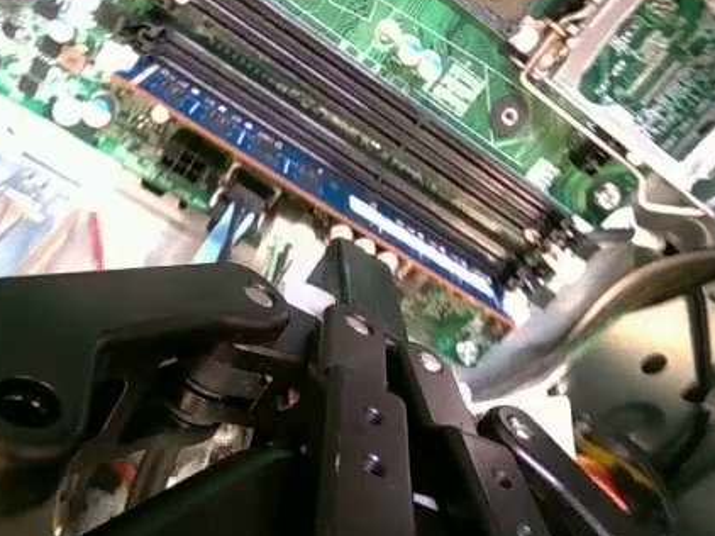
Looking at this photo, is the surface at (485, 107) or the surface at (155, 418) farther from where the picture was taken?
=> The surface at (485, 107) is further away.
What's the 3D distance the surface at (590, 5) to the surface at (466, 4)?
=> It comes to 3.4 centimetres.
The surface at (417, 201) or the surface at (659, 311), which one's closer?
=> The surface at (417, 201) is closest.
Measure how far the surface at (485, 107) and the surface at (561, 416) are from each other.
=> About 10.5 centimetres.
